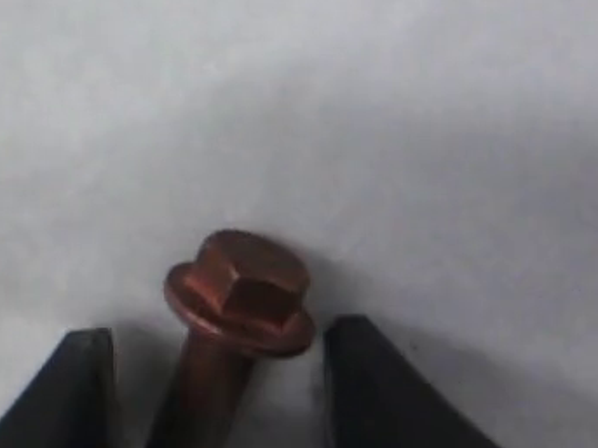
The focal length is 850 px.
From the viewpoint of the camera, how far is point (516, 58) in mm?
107

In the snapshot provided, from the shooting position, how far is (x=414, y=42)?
0.11m

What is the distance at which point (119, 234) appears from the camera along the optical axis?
114 millimetres

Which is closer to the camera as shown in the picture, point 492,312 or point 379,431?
point 379,431

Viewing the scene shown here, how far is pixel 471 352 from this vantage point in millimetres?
117

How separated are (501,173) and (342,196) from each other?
0.065 ft

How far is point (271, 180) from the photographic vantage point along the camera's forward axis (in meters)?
0.11

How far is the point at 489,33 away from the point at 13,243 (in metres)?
0.07

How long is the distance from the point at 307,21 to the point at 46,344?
0.185 feet

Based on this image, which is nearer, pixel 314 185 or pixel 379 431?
pixel 379 431

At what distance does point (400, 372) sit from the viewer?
10.1 cm

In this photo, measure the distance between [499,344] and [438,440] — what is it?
0.100 ft

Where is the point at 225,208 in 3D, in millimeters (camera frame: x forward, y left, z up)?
(113, 10, 2)

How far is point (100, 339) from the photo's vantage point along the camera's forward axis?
10.9 centimetres

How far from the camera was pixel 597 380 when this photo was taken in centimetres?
11.7

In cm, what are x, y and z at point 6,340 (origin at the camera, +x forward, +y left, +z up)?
(11.8, 4.0, -1.6)

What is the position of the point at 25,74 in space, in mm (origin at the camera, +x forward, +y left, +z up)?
(109, 36, 20)

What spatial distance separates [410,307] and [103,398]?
4.1 cm

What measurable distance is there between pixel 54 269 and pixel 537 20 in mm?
70

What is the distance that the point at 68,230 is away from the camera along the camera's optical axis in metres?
0.11
